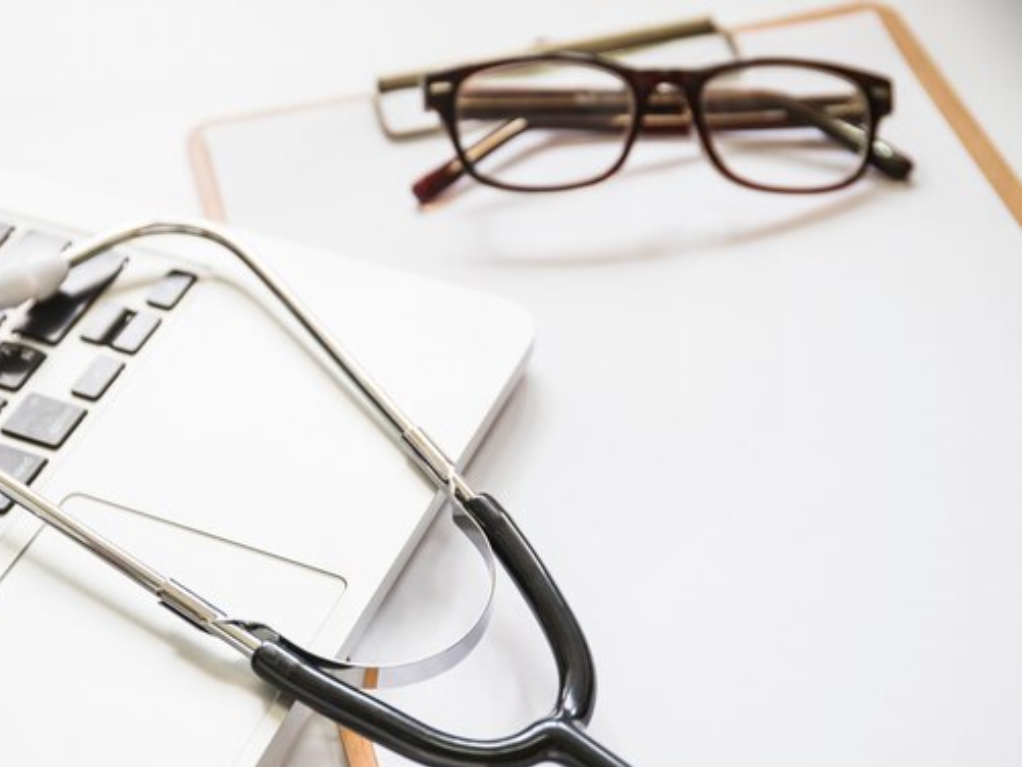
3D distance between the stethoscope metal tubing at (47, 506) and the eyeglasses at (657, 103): 0.254 metres.
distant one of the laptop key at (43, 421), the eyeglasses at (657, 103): The eyeglasses.
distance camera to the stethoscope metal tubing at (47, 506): 0.443 metres.
